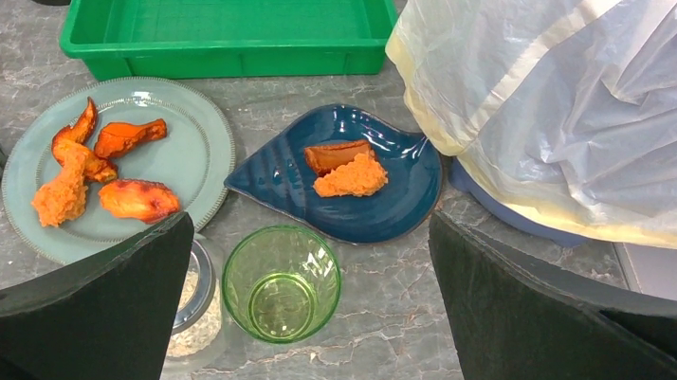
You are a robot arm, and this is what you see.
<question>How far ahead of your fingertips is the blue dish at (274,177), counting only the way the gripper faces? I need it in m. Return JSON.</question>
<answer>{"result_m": 0.176}</answer>
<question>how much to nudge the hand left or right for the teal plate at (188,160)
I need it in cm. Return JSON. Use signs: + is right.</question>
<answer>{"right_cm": -12.7}</answer>
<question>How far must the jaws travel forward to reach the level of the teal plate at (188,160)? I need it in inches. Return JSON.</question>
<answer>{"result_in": 7.7}</answer>
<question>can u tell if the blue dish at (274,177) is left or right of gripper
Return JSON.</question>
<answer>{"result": "left"}</answer>
